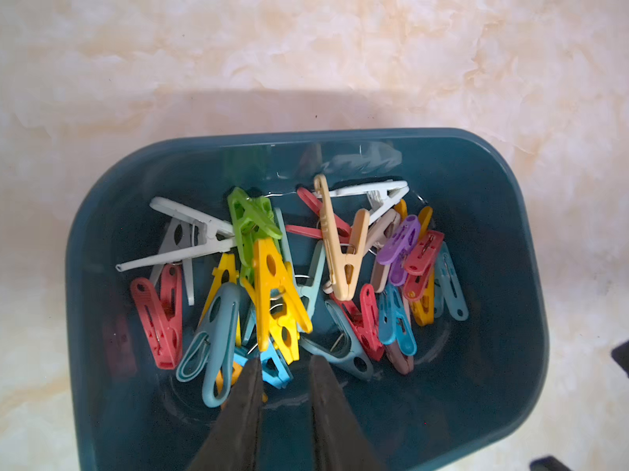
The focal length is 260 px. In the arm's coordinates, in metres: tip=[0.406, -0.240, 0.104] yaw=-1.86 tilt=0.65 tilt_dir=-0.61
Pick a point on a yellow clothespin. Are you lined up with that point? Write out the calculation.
Yellow clothespin: at (273, 293)
Where the gripper would land if lowered vertically: (255, 336)
Gap right in the picture: about 0.011 m
Gap up in the picture: about 0.022 m
Picture right, in the arm's axes = (cos(yaw), sin(yaw)) = (cos(-1.86), sin(-1.86)) = (-0.285, -0.958)
Picture up, in the arm's axes = (-sin(yaw), cos(yaw)) = (0.958, -0.285)
Move = gap right * picture right + gap up * picture up = 0.011 * (-0.285, -0.958) + 0.022 * (0.958, -0.285) = (0.018, -0.017) m
Target = tip + move = (0.406, -0.240) + (0.018, -0.017) = (0.424, -0.257) m
Distance to move = sqrt(0.018^2 + (-0.017)^2) = 0.025 m
Lined up (within 0.02 m)? 0.025 >= 0.02, so no
